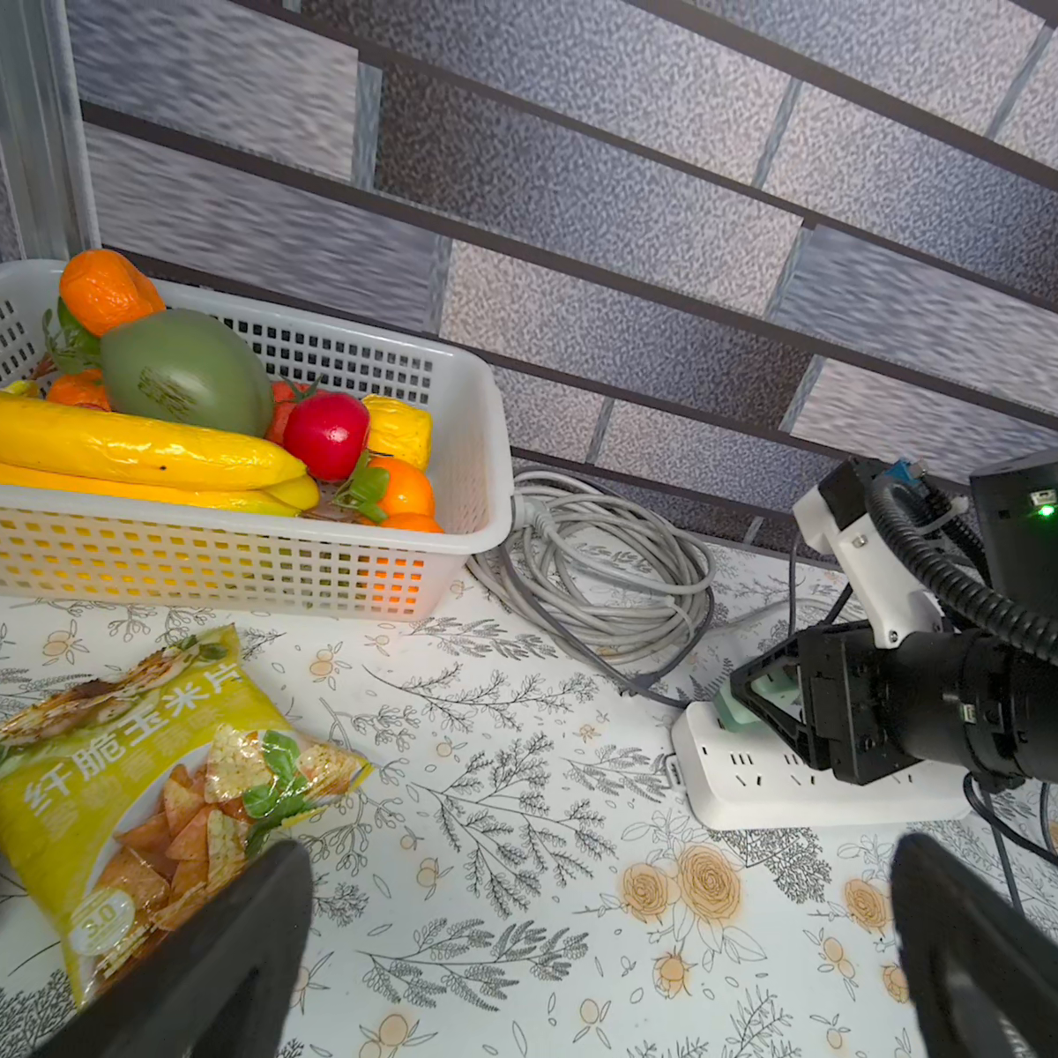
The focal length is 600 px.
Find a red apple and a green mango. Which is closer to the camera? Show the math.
Red apple: at (329, 434), depth ≈ 41.6 cm
Green mango: at (188, 371), depth ≈ 37.4 cm
Comparison: 37.4 < 41.6
Closer: green mango
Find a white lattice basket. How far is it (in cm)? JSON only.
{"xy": [122, 560], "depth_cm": 32.7}
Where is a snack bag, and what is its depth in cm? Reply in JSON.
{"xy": [142, 779], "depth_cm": 25.9}
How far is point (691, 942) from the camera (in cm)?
32.2
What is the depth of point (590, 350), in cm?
55.5
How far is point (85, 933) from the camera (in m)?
0.226
